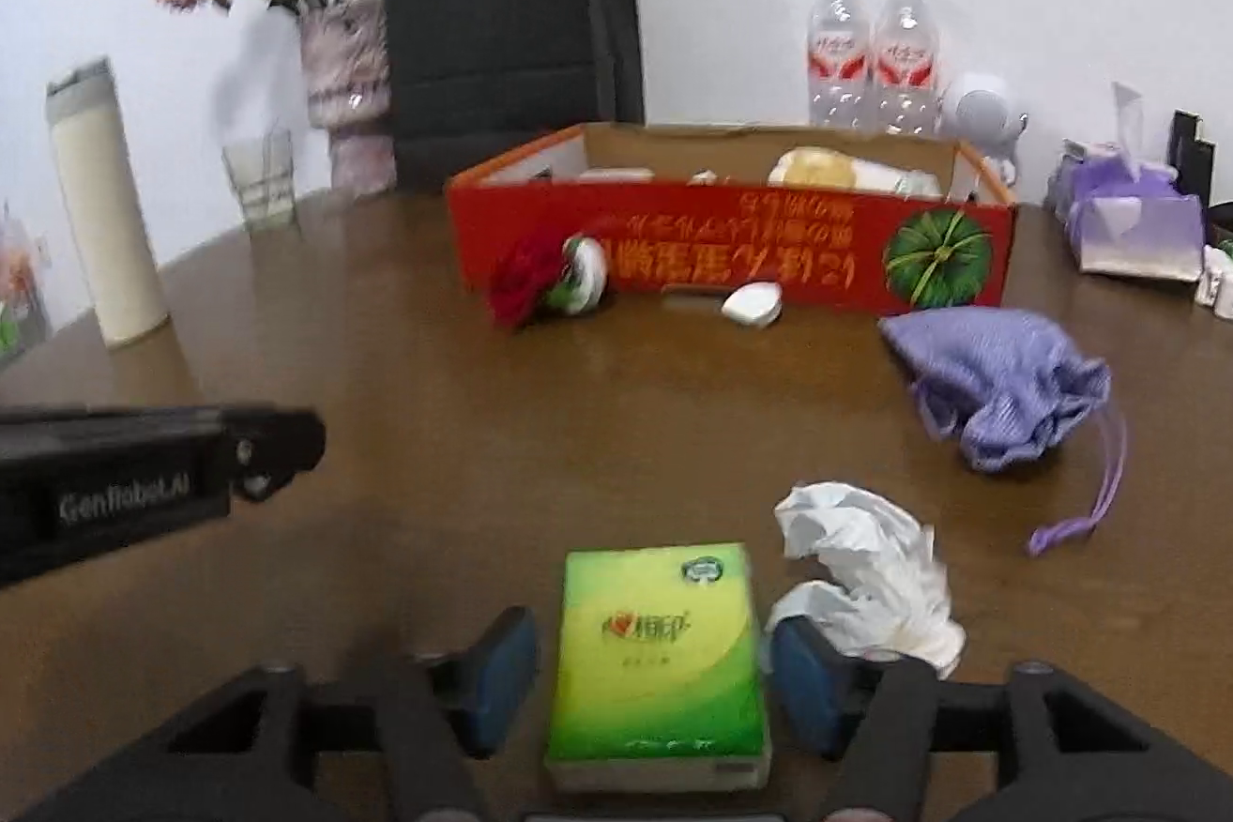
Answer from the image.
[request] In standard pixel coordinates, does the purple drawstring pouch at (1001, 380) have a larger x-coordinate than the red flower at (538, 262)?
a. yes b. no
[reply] a
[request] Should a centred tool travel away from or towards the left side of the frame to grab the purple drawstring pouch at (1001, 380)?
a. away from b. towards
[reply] a
